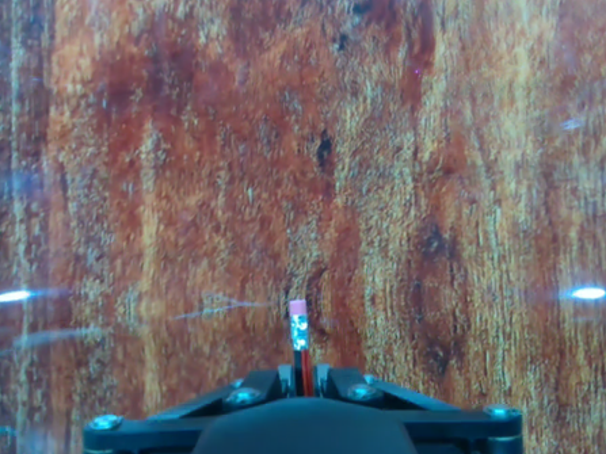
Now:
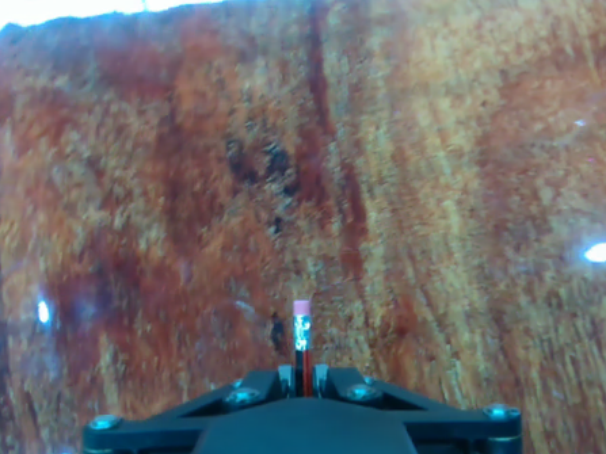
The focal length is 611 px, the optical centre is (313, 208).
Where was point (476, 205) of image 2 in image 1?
[547, 58]
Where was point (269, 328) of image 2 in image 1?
[315, 145]
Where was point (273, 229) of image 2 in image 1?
[336, 47]
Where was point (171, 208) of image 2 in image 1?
[237, 7]
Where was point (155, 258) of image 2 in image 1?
[212, 55]
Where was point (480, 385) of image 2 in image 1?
[516, 235]
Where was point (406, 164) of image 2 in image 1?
[483, 5]
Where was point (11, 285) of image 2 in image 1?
[61, 56]
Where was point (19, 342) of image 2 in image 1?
[61, 114]
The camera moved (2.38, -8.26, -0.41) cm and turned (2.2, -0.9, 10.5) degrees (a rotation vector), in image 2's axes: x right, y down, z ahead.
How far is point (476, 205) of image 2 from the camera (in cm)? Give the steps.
Match in image 1: (547, 58)
Lens distortion: small
Without the rotation = (547, 58) rotated by (-2.2, 0.9, -10.5) degrees = (527, 41)
Disparity in y = 41 − 205 = -164 px
Pixels from centre = 41 − 208 = -167 px
Depth = (focal length × move down − pixels from centre × move ahead) ÷ disparity = (611 × (-8.26) − (-167) × (-0.41)) ÷ (-164) = (-5046.86 − 68.47) ÷ (-164) = -5115.33 ÷ (-164) = 31.2 cm
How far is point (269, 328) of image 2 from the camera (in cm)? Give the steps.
Match in image 1: (315, 145)
Lens distortion: small
Without the rotation = (315, 145) rotated by (-2.2, 0.9, -10.5) degrees = (315, 168)
Disparity in y = 168 − 328 = -160 px
Pixels from centre = 168 − 208 = -40 px
Depth = (focal length × move down − pixels from centre × move ahead) ÷ disparity = (611 × (-8.26) − (-40) × (-0.41)) ÷ (-160) = (-5046.86 − 16.4) ÷ (-160) = -5063.26 ÷ (-160) = 31.6 cm
